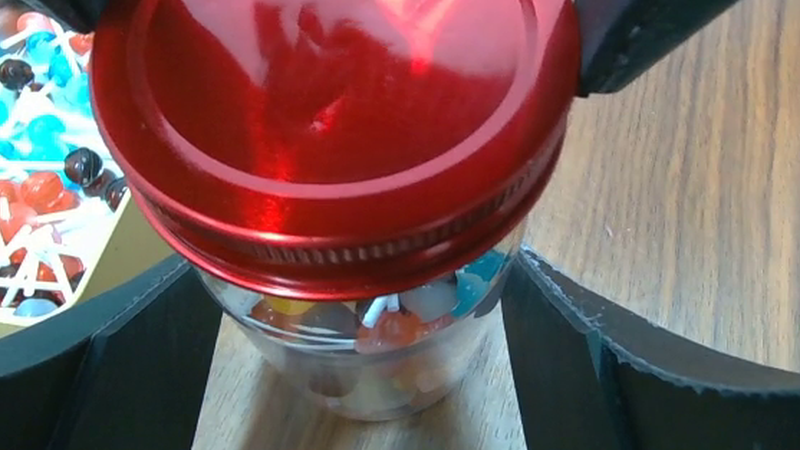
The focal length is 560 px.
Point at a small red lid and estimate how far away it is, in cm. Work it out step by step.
Location: (335, 71)
Opposite edges: (94, 88), (573, 88)
Apparent span = 573 - 94 = 479 px
Physical span ≈ 6.0 cm
Depth = focal length * physical span / apparent span = 560 * 6.0 / 479 = 7.0 cm
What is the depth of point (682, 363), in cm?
7.6
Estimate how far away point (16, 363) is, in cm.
7.3
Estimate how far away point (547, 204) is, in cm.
21.7
